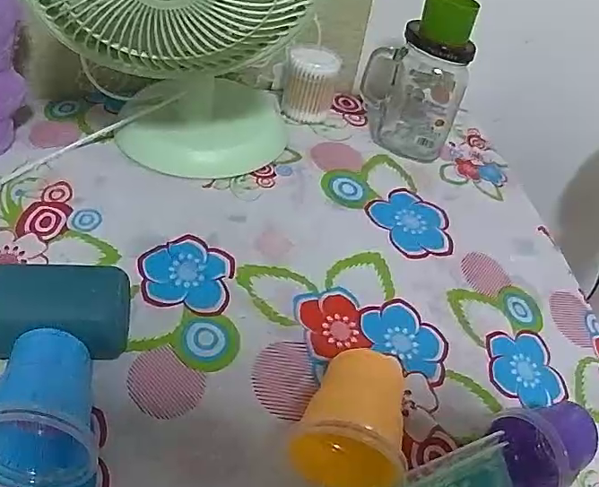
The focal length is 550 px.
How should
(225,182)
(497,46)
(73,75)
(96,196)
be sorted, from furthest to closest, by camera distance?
(497,46)
(73,75)
(225,182)
(96,196)

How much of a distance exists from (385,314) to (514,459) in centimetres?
15.6

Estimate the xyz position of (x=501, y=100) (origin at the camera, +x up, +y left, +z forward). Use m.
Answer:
(0.218, -0.295, 0.746)

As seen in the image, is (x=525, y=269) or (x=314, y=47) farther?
(x=314, y=47)

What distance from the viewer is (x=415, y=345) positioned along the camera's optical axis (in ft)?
1.383

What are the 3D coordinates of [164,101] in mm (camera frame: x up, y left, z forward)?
(141, 123, 515)

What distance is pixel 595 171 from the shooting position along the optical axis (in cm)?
89.2

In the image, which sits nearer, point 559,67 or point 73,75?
point 73,75

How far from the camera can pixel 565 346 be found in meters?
0.460

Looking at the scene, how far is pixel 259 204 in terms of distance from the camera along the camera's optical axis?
0.500m

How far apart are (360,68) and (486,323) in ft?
1.193

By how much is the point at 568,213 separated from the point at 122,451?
0.919 metres

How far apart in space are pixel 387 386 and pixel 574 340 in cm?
24.9

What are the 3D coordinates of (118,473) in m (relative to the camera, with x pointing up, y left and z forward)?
(-0.140, 0.110, 0.305)

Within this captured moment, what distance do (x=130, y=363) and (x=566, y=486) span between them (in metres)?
0.302

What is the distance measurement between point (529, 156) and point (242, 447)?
707mm

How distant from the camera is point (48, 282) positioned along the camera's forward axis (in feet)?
1.095

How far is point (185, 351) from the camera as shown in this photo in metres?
0.377

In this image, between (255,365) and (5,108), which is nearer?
(255,365)

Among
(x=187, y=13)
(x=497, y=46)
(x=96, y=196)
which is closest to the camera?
(x=187, y=13)

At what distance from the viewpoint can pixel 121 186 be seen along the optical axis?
491 mm

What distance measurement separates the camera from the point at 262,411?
356mm

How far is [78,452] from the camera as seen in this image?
11.43 inches
